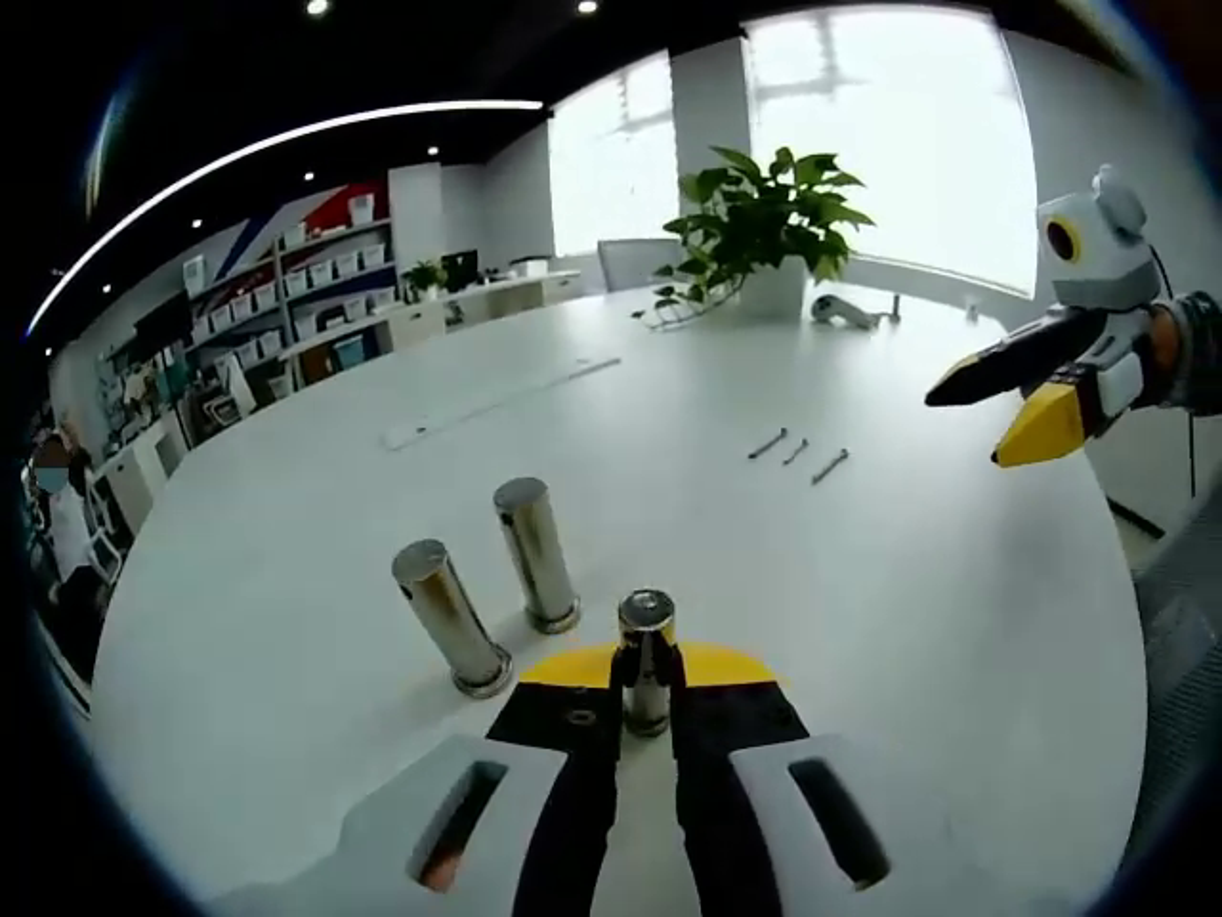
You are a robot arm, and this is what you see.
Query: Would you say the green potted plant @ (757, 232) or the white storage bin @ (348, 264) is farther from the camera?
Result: the white storage bin
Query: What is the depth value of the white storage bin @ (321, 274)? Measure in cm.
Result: 324.2 cm
